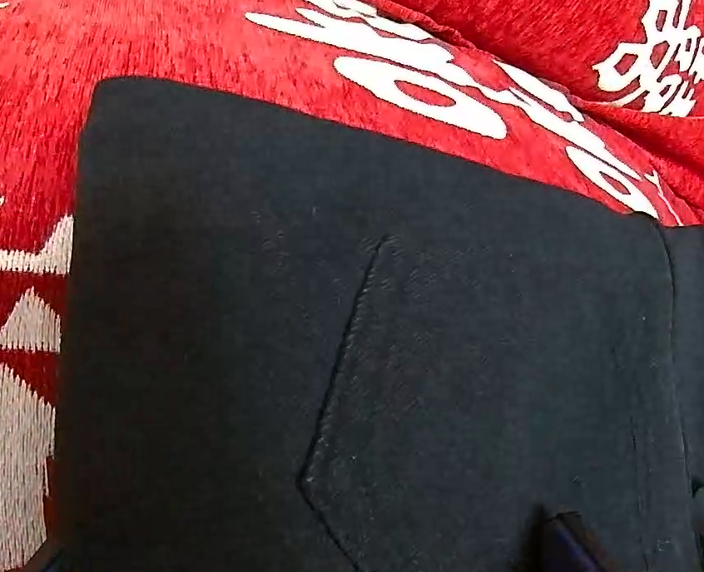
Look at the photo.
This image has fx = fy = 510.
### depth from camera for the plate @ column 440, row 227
I can't find the plate in this picture.

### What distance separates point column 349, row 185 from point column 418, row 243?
Somewhere around 0.8in.

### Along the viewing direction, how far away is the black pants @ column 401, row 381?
4.1in.

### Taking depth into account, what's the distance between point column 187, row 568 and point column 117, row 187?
roughly 3.0in

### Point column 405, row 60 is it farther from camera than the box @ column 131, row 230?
The camera can't see the box from here.

